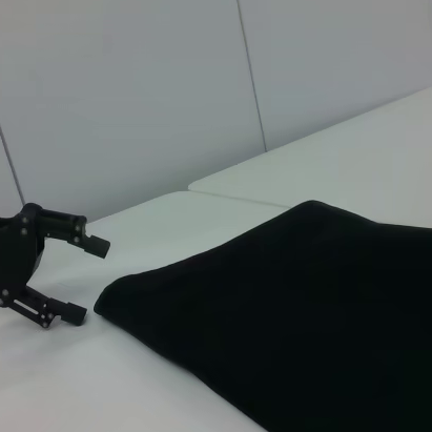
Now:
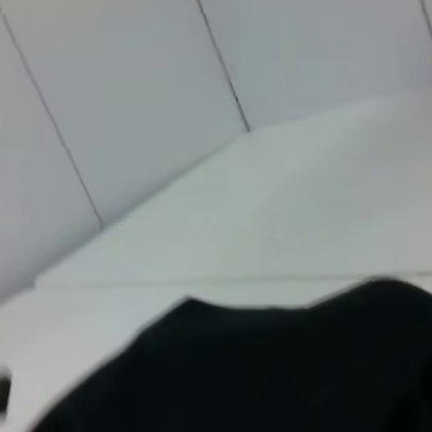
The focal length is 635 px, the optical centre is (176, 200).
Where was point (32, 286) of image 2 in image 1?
[185, 190]
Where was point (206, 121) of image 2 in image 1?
[402, 63]
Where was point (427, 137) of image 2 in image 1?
out of view
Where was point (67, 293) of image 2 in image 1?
[226, 207]
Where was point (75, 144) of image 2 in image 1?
[259, 59]
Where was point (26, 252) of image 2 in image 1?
[188, 158]
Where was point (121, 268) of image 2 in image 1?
[286, 195]
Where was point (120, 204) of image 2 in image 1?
[289, 132]
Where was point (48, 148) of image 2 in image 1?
[233, 58]
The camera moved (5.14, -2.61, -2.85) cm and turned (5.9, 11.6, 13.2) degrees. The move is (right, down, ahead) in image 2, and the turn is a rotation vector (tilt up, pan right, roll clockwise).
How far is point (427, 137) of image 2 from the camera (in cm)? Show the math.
Same point in image 1: out of view, so can't triangulate
Depth ≈ 78.4 cm
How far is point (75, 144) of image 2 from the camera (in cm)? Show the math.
Same point in image 1: (259, 59)
Lens distortion: small
Without the rotation = (259, 59) rotated by (-5.9, -11.6, -13.2) degrees = (104, 126)
Parallax in x = 104 - 75 = 29 px
Pixels from centre = 104 - 176 = -72 px
Depth = (focal length · move right - pixels from centre · move ahead) / parallax = (635 · 5.14 - (-72) · (-2.85)) / 29 = (3263.9 - 205.2) / 29 = 3058.7 / 29 = 105.5 cm
